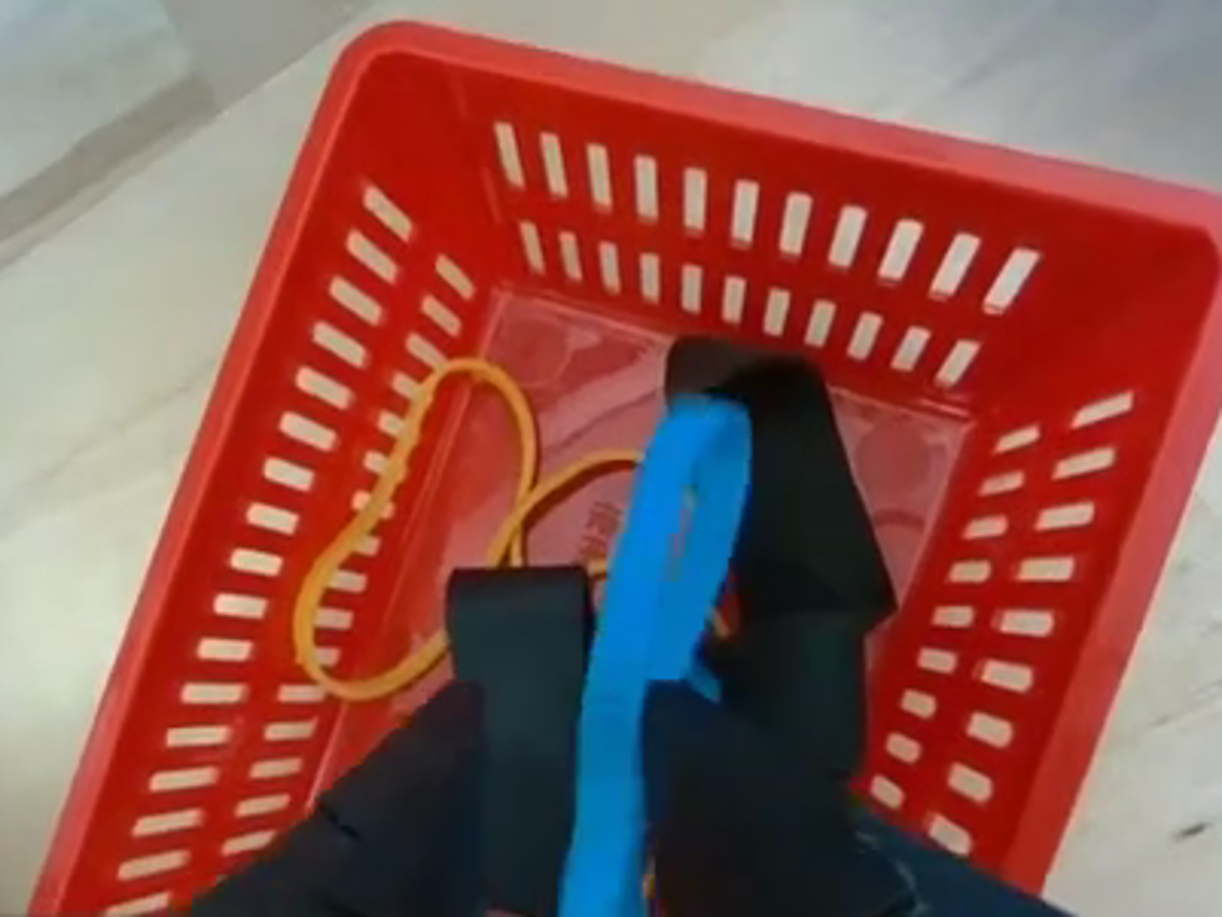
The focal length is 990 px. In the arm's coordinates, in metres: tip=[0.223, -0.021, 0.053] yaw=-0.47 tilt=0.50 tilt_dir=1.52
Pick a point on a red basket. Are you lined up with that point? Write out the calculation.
Red basket: at (559, 208)
Spot straight below the gripper: (585, 714)
Offset right in the picture ≈ -0.003 m
Offset up in the picture ≈ 0.077 m
Picture right, in the arm's axes = (cos(yaw), sin(yaw)) = (cos(-0.47), sin(-0.47)) = (0.892, -0.453)
Picture up, in the arm's axes = (-sin(yaw), cos(yaw)) = (0.453, 0.892)
Move = offset right · picture right + offset up · picture up = -0.003 · (0.892, -0.453) + 0.077 · (0.453, 0.892) = (0.032, 0.070) m
New position = tip + move = (0.223, -0.021) + (0.032, 0.070) = (0.255, 0.049) m
Length of the move = √(0.032² + 0.070²) = 0.077 m
Lined up (within 0.02 m)? 0.077 ≥ 0.02, so no
